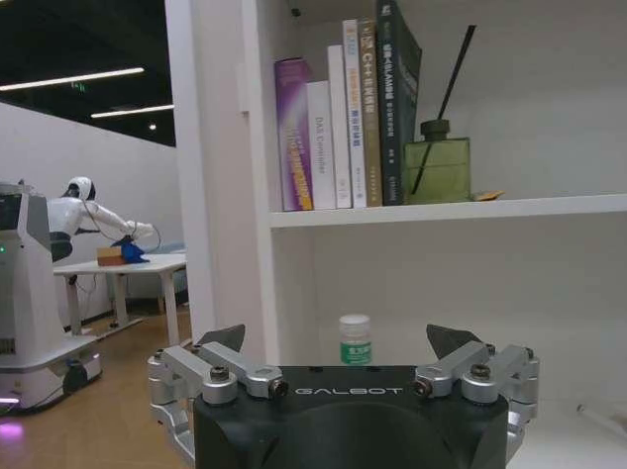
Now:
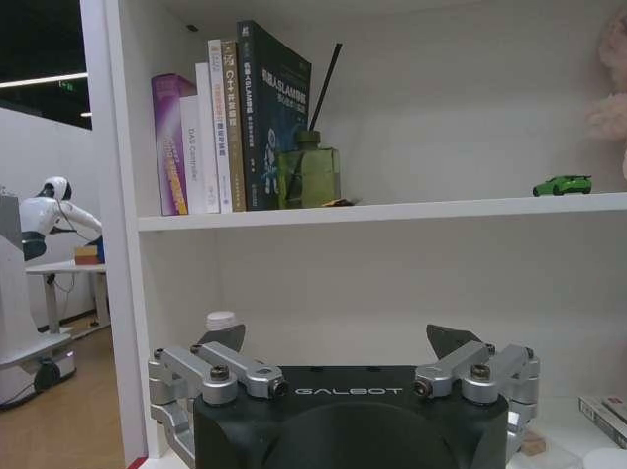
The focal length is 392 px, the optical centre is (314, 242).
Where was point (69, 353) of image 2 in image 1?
[95, 355]
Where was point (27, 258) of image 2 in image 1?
[54, 259]
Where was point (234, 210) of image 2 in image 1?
[368, 205]
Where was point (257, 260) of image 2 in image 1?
[355, 260]
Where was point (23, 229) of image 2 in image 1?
[50, 229]
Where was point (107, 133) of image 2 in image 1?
[192, 125]
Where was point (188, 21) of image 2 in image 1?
[294, 5]
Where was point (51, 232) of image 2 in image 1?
[76, 232]
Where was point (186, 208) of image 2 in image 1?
[311, 203]
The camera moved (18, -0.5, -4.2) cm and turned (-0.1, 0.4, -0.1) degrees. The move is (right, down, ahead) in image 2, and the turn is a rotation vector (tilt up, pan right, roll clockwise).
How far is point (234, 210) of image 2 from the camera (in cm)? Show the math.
Same point in image 1: (368, 205)
Lens distortion: small
Without the rotation = (368, 205) rotated by (0.1, -0.4, 0.1) degrees = (365, 204)
Parallax in x = 365 − 234 = 131 px
Pixels from centre = 365 − 314 = 51 px
Depth = (focal length × move right − pixels from centre × move ahead) / parallax = (392 × 18 − 51 × (-4.2)) / 131 = (7056 − (-214.2)) / 131 = 7270.2 / 131 = 55.5 cm
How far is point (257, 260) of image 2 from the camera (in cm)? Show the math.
Same point in image 1: (355, 260)
Lens distortion: small
Without the rotation = (355, 260) rotated by (0.1, -0.4, 0.1) degrees = (352, 259)
Parallax in x = 352 − 257 = 95 px
Pixels from centre = 352 − 314 = 38 px
Depth = (focal length × move right − pixels from centre × move ahead) / parallax = (392 × 18 − 38 × (-4.2)) / 95 = (7056 − (-159.6)) / 95 = 7215.6 / 95 = 76.0 cm
